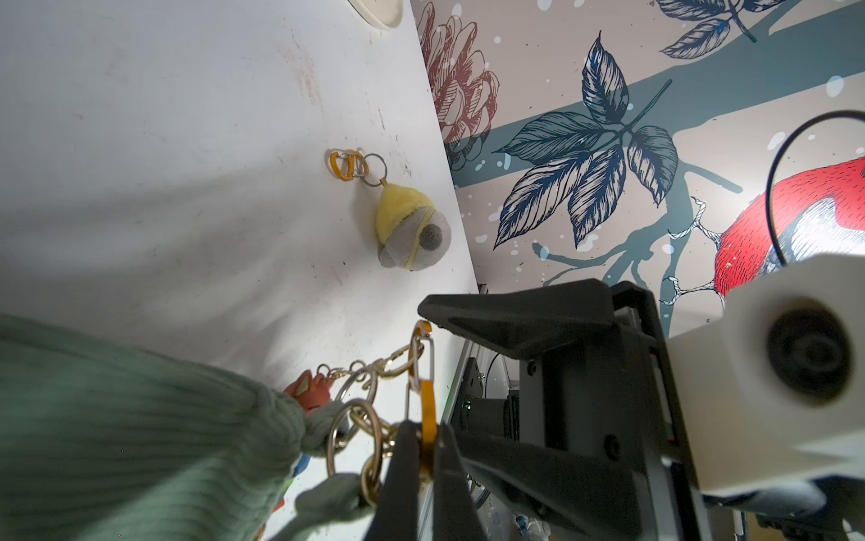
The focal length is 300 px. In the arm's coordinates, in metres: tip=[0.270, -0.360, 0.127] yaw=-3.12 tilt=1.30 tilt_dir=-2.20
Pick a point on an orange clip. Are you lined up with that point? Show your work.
Orange clip: pixel (427, 403)
Going straight down, the gripper lands at: (202, 427)
Offset right in the image ~ 0.005 m
Offset up in the image ~ 0.009 m
Image right, in the arm's axes = (cos(yaw), sin(yaw)) = (cos(-3.12), sin(-3.12)) = (-1.000, -0.022)
Image up, in the arm's axes = (-sin(yaw), cos(yaw)) = (0.022, -1.000)
Move = offset right * image right + offset up * image up = 0.005 * (-1.000, -0.022) + 0.009 * (0.022, -1.000) = (-0.005, -0.009) m
Goal = tip + move = (0.270, -0.360) + (-0.005, -0.009) = (0.265, -0.369) m
Distance to move = sqrt((-0.005)**2 + (-0.009)**2) = 0.010 m
Lined up (within 0.02 m)? 0.010 < 0.02, so yes
